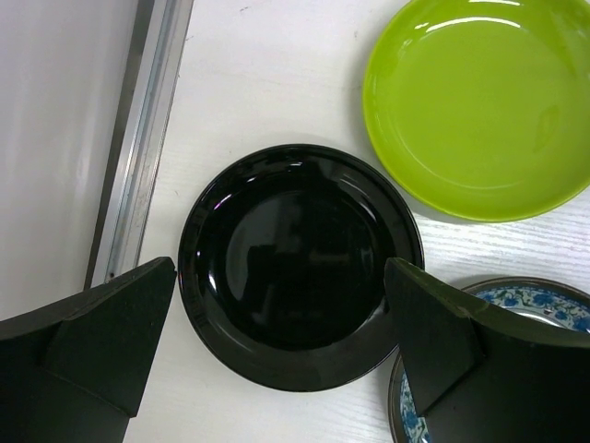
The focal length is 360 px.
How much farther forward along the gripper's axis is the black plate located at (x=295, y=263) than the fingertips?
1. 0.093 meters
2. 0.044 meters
2

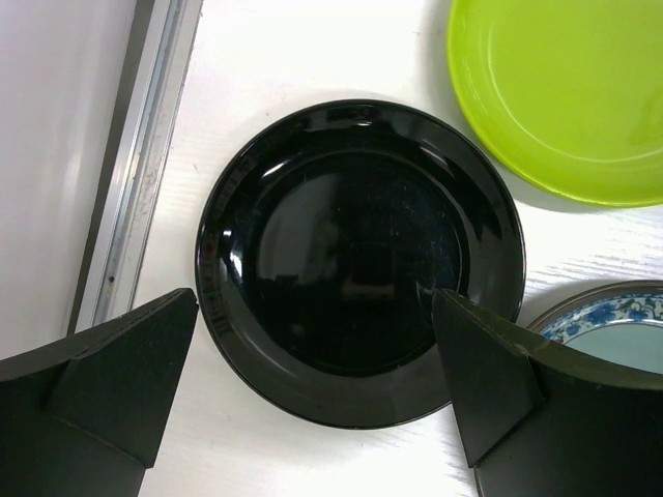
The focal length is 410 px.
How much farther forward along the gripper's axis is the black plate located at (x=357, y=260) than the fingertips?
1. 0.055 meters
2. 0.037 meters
2

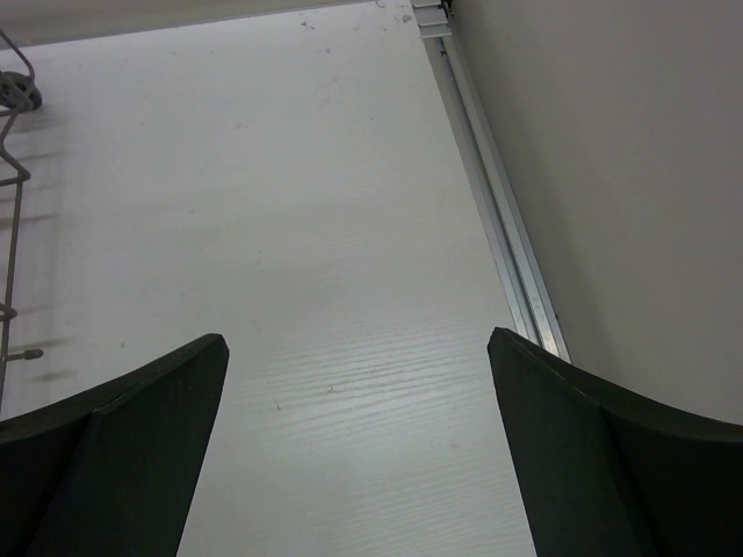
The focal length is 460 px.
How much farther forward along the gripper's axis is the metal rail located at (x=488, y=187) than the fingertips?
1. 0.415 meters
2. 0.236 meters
2

